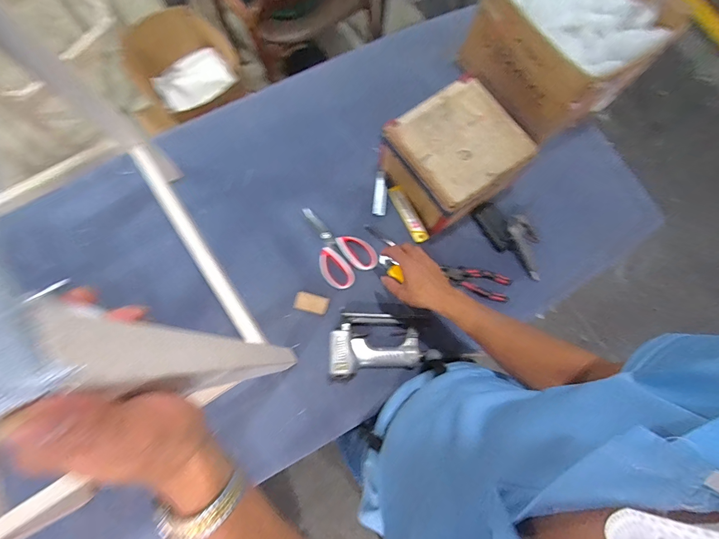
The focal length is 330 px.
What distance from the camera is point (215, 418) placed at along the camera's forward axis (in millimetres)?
564

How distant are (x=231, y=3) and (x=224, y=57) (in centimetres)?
19.3

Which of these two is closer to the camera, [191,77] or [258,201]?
[258,201]

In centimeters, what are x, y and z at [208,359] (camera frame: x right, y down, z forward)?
(-12.6, 7.5, 27.1)

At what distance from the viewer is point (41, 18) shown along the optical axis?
155.9cm

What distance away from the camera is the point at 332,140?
789 mm

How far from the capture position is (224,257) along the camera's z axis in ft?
2.190

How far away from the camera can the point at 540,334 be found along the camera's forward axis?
460mm

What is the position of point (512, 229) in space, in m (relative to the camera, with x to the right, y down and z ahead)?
(0.318, -0.082, 0.679)

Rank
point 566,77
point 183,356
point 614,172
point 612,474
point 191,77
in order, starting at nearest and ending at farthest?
point 612,474 < point 183,356 < point 566,77 < point 614,172 < point 191,77

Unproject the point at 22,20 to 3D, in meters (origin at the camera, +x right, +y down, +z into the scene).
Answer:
(-1.560, -1.155, 1.509)

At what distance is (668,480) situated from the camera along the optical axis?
16.6cm

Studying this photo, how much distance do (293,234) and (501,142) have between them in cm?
45.1

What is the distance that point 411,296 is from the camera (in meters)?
0.546

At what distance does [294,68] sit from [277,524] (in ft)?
6.824

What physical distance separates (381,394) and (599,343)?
1.270 metres

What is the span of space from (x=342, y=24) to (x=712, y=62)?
1.956 metres

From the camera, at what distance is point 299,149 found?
31.63 inches

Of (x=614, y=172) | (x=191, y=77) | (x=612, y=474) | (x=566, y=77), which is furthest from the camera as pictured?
(x=191, y=77)

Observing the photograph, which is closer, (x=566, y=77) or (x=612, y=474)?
(x=612, y=474)

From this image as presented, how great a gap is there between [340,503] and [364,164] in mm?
1279

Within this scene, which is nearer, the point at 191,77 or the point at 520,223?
the point at 520,223

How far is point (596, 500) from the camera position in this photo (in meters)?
0.182
